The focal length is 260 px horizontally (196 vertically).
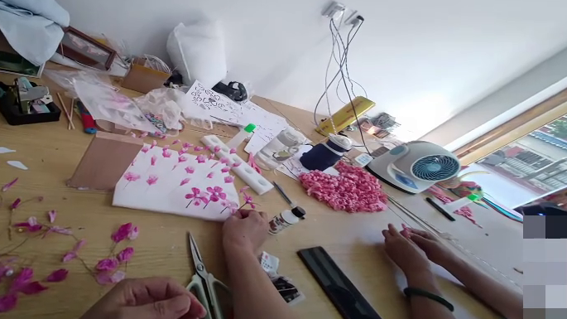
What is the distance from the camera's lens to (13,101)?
1.234 ft

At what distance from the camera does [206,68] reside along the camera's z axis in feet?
3.39

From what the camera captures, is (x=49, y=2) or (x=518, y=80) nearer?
(x=49, y=2)

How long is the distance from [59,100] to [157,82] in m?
0.34

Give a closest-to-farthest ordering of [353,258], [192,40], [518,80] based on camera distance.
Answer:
1. [353,258]
2. [192,40]
3. [518,80]

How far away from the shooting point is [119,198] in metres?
0.42

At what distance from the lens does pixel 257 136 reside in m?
1.03

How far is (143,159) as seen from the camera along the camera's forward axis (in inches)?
18.82

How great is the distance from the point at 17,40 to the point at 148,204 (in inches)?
21.06

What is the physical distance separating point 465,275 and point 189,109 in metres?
0.89

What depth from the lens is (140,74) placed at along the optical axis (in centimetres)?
72.4

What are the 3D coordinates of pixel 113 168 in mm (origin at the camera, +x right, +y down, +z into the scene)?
(-270, 32, 384)

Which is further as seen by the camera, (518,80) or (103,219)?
(518,80)

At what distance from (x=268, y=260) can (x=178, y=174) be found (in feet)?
0.80

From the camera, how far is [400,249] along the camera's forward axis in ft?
2.73

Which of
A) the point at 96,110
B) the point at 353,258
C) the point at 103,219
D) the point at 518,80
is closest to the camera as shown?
the point at 103,219

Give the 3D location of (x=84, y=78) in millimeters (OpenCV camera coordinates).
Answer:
(-579, -305, 604)

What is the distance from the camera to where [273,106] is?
1.62 meters

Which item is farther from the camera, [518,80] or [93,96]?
[518,80]

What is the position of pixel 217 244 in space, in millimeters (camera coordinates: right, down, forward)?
(-117, 195, 504)

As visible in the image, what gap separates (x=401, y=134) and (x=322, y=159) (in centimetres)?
179.1

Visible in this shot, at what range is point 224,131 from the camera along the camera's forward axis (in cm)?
89.8

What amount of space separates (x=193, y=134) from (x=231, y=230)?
41.2 cm
